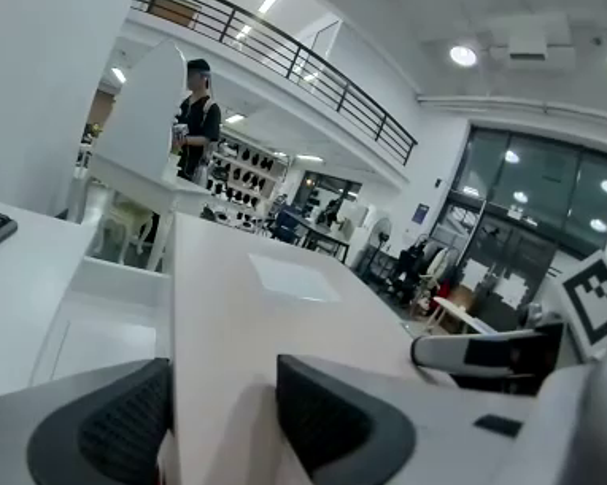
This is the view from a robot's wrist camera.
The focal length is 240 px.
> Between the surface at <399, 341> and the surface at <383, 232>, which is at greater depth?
The surface at <383, 232>.
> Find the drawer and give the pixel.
<105, 302>
